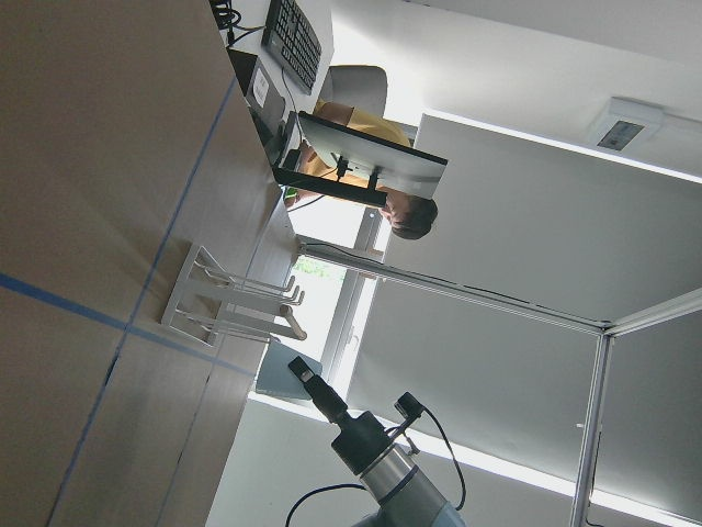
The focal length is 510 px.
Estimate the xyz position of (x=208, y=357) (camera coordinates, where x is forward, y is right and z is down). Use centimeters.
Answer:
(99.0, -27.7, 17.6)

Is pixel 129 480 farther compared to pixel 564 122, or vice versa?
pixel 564 122

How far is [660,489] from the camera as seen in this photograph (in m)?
2.428

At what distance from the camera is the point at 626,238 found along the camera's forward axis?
2.721 meters

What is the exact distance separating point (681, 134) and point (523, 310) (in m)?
1.653

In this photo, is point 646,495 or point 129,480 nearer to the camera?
point 129,480

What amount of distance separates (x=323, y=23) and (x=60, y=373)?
1301 millimetres

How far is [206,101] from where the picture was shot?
2.284 feet

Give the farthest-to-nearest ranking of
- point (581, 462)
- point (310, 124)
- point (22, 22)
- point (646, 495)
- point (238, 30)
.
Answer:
point (646, 495) → point (581, 462) → point (310, 124) → point (238, 30) → point (22, 22)

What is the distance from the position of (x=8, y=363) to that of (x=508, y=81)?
2475mm

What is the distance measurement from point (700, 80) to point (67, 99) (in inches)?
95.65

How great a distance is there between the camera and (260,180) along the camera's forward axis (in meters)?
1.006

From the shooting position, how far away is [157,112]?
586 millimetres

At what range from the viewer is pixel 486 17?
6.926ft

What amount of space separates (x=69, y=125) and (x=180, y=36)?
202 millimetres

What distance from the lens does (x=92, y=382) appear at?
23.76 inches

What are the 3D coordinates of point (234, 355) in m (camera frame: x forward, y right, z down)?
(1.154, -0.265, 0.201)

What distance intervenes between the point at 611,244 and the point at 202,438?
241.0 centimetres

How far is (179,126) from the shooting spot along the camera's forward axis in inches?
25.40

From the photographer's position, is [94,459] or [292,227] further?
[292,227]

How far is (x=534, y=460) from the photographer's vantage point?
8.046 feet

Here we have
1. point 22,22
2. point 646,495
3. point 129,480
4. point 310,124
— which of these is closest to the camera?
point 22,22

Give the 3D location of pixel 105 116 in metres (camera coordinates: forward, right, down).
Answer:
(0.500, -0.241, -0.147)
